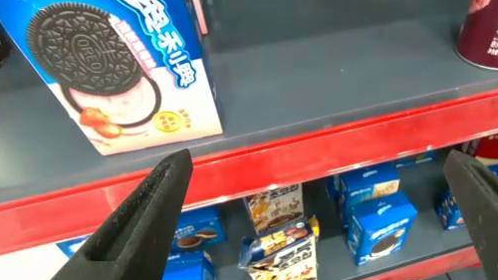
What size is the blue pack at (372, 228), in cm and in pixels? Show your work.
Real span: about 12.3 cm
Opposite edges: (348, 238), (416, 213)
Apparent span = sqrt((416 - 348)^2 + (238 - 213)^2) = 72 px
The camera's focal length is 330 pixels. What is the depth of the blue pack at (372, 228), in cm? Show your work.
Distance from the camera = focal length * real span / apparent span = 330 * 12.3 / 72 = 56.4 cm
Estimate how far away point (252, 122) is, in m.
0.255
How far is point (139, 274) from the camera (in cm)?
8.4
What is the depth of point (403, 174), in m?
0.713
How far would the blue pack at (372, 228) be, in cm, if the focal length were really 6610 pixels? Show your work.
Distance from the camera = focal length * real span / apparent span = 6610 * 12.3 / 72 = 1129.2 cm
